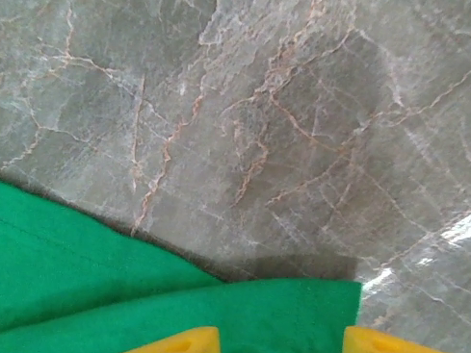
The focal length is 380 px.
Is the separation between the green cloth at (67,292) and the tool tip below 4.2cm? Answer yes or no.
no

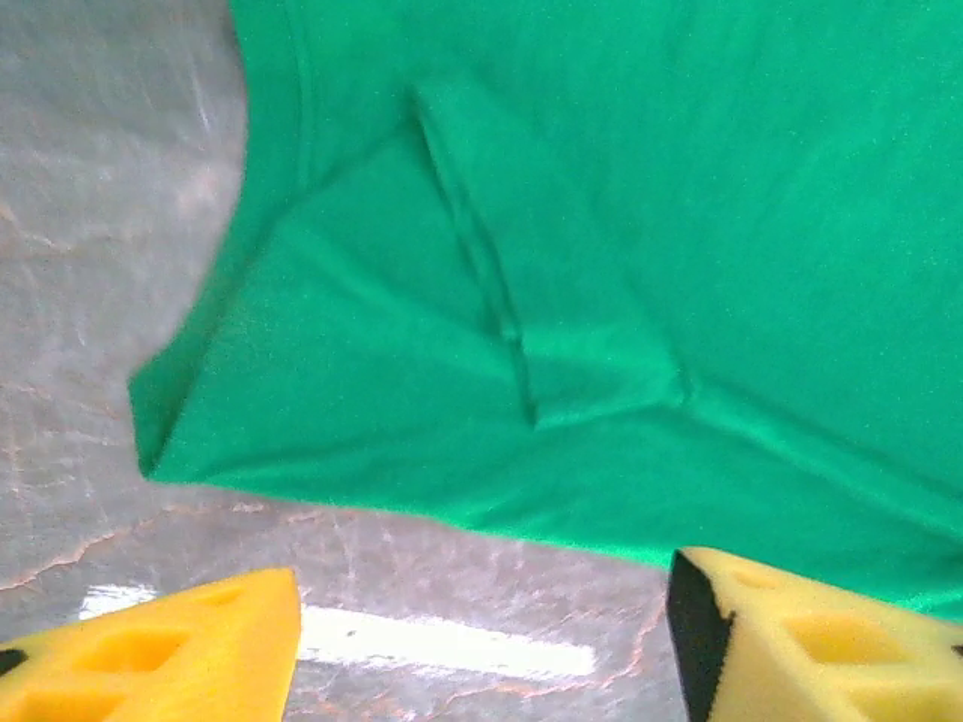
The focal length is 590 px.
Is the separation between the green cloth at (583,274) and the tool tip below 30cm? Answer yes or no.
yes

